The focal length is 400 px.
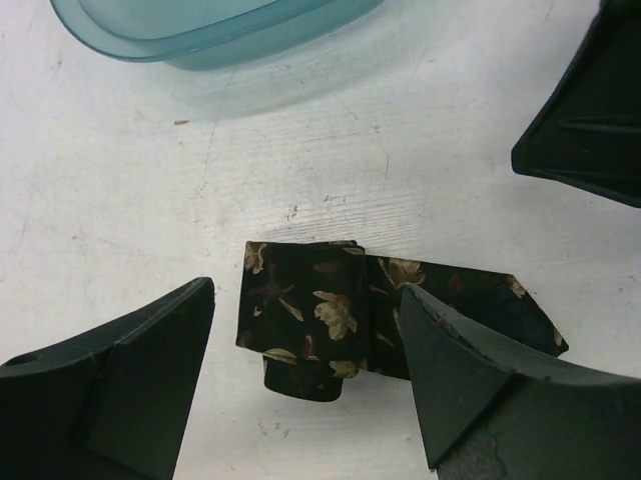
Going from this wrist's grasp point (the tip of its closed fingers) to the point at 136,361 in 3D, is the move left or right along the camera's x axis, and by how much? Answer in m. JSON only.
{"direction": "left", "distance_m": 0.036}

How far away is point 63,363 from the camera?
70 mm

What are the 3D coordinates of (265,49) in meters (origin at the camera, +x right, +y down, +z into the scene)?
(-0.038, -0.142, 0.284)

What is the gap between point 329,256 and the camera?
0.697 feet

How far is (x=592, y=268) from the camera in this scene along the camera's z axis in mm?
240

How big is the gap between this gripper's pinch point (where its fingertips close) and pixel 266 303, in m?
0.09

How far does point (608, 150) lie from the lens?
5.70 inches

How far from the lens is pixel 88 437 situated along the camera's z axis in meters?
0.07

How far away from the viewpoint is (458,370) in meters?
0.09

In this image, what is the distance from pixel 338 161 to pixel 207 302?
0.529ft

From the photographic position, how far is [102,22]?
0.776 ft

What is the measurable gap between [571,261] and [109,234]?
32.4 centimetres

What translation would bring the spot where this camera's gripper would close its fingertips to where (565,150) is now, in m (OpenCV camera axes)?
(0.107, -0.056, 0.011)

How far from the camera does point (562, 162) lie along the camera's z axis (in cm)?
16.4

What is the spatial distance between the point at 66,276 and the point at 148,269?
0.07m

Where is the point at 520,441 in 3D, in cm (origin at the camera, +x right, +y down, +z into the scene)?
(3.2, 3.1, 6.1)

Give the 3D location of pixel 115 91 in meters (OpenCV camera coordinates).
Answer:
(-0.161, -0.121, 0.309)

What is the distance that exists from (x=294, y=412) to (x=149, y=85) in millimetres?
267

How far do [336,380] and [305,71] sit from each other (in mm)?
211

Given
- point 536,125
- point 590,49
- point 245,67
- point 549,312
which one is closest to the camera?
point 590,49

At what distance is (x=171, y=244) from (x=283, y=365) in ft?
0.43

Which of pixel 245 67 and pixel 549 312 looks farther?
pixel 245 67

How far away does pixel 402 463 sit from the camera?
0.829 feet

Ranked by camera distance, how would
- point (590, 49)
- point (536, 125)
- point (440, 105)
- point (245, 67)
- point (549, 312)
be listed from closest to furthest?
point (590, 49), point (536, 125), point (549, 312), point (440, 105), point (245, 67)

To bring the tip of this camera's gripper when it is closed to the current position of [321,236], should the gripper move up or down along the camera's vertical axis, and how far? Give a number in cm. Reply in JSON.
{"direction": "up", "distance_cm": 2.3}

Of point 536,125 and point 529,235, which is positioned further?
point 529,235

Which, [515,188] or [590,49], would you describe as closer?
[590,49]
